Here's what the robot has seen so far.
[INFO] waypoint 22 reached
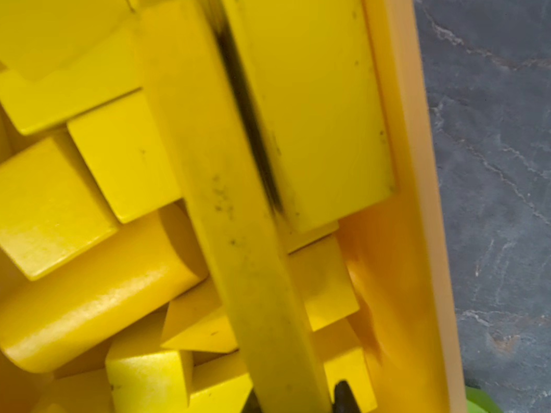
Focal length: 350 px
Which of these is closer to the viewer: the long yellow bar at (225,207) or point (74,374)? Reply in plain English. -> The long yellow bar at (225,207).
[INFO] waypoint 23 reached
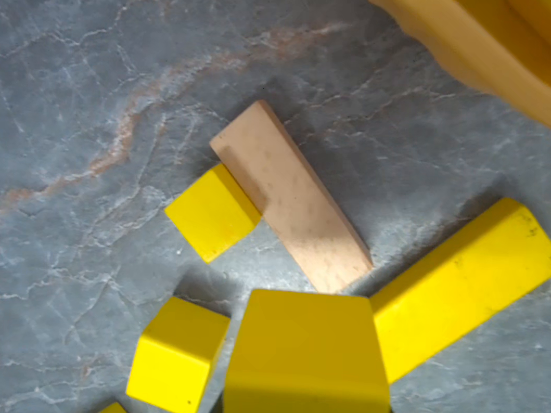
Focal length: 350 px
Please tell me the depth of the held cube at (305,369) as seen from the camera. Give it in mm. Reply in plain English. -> 69 mm from the camera.
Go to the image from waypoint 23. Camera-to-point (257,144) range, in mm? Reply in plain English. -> Point (257,144) sits about 130 mm away.
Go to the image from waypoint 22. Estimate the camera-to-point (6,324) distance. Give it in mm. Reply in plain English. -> 114 mm from the camera.
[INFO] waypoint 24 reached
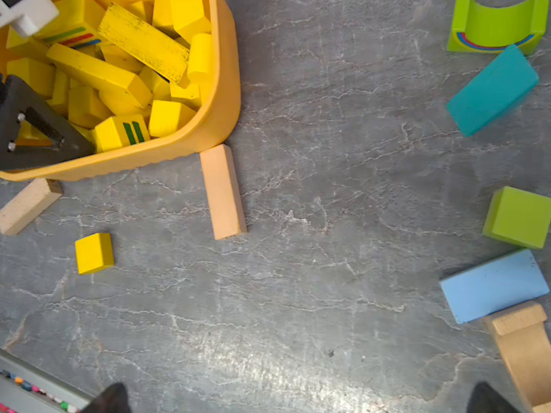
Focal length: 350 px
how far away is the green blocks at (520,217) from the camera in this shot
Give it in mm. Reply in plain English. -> Close to 213 mm.
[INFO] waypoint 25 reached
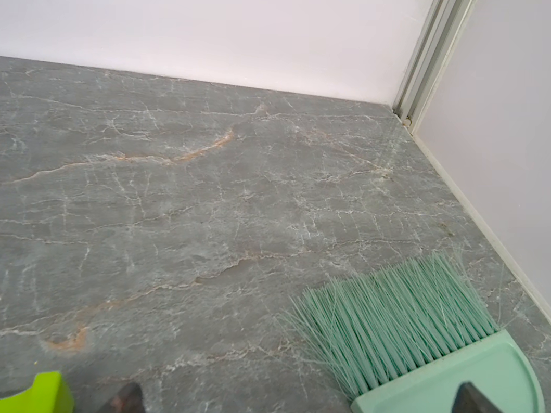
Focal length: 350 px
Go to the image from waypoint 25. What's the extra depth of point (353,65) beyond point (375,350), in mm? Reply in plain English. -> I'd say 253 mm.
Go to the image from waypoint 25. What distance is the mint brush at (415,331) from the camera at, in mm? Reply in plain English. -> Somewhere near 208 mm.
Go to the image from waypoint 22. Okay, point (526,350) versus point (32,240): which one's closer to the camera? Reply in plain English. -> Point (32,240), it seems.
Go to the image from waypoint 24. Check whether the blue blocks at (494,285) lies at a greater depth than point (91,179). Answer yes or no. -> no
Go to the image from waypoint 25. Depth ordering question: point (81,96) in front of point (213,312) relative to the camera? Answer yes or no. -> no
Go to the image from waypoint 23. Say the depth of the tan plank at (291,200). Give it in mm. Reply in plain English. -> The tan plank at (291,200) sits about 134 mm away.
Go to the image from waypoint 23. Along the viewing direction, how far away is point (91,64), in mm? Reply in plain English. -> 146 mm from the camera.
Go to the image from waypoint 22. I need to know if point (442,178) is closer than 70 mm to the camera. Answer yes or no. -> no
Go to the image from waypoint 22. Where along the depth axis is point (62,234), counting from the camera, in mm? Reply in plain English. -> 106 mm from the camera.
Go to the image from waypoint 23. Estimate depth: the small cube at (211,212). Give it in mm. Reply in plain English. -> It's about 129 mm away.
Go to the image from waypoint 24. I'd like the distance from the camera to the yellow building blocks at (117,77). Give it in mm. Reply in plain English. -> Close to 308 mm.
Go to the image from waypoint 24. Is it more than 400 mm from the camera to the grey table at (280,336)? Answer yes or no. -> no
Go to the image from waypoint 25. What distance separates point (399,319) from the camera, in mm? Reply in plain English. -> The camera is 212 mm from point (399,319).
